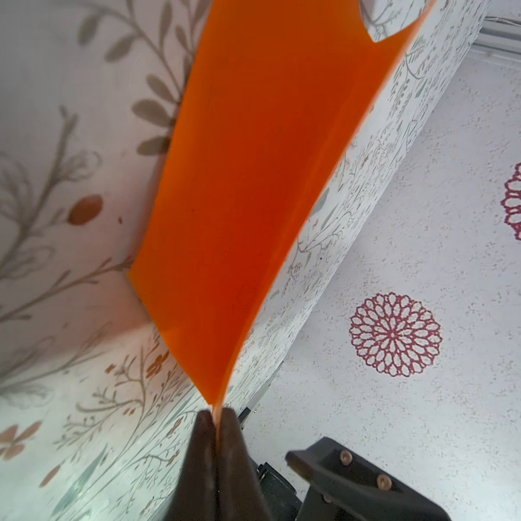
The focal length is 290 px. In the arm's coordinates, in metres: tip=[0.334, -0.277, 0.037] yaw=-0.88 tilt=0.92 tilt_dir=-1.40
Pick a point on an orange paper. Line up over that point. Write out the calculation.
Orange paper: pixel (267, 47)
Spot straight below the gripper: (140, 350)
Error right in the image ≈ 0.045 m
Error up in the image ≈ 0.085 m
Image right, in the arm's axes = (cos(yaw), sin(yaw)) = (cos(-0.88), sin(-0.88)) = (0.637, -0.771)
Image up, in the arm's axes = (-sin(yaw), cos(yaw)) = (0.771, 0.637)
Move = error right × image right + error up × image up = 0.045 × (0.637, -0.771) + 0.085 × (0.771, 0.637) = (0.094, 0.019) m
Target = tip + move = (0.334, -0.277) + (0.094, 0.019) = (0.428, -0.258) m
Length of the move = √(0.094² + 0.019²) = 0.096 m
Lined up before moving (within 0.02 m)? 0.096 ≥ 0.02, so no
